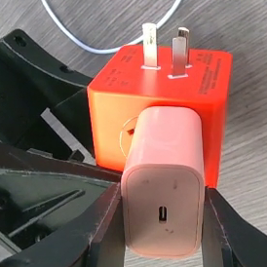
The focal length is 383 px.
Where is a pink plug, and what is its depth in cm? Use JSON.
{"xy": [163, 191], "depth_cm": 12.8}
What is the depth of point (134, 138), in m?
0.14
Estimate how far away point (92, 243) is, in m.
0.09
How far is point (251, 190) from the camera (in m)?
0.24
